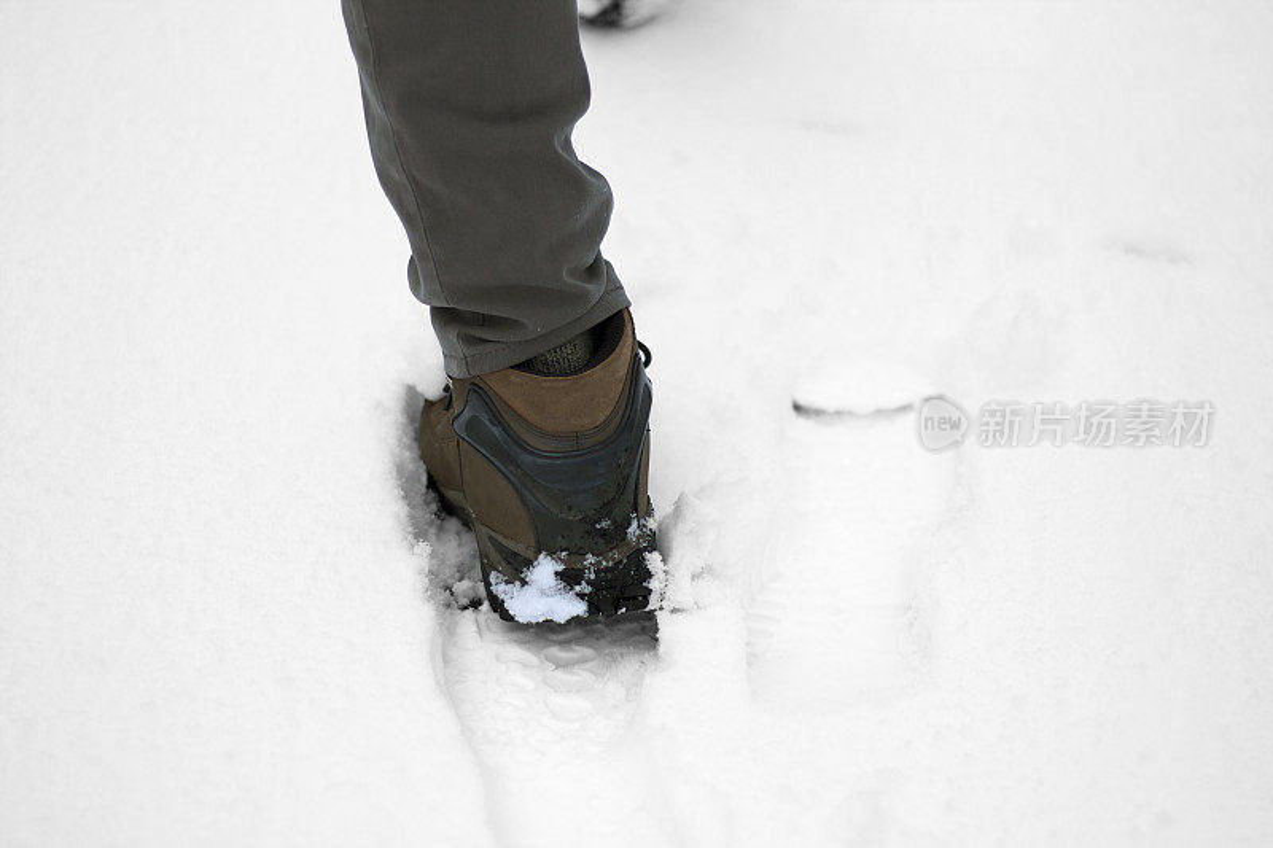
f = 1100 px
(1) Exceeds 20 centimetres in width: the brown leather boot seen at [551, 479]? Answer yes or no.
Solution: no
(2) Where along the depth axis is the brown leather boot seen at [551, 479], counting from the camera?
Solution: 64 centimetres
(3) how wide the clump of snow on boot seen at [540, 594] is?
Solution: 6 centimetres
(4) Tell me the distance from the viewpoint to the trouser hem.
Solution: 59 centimetres
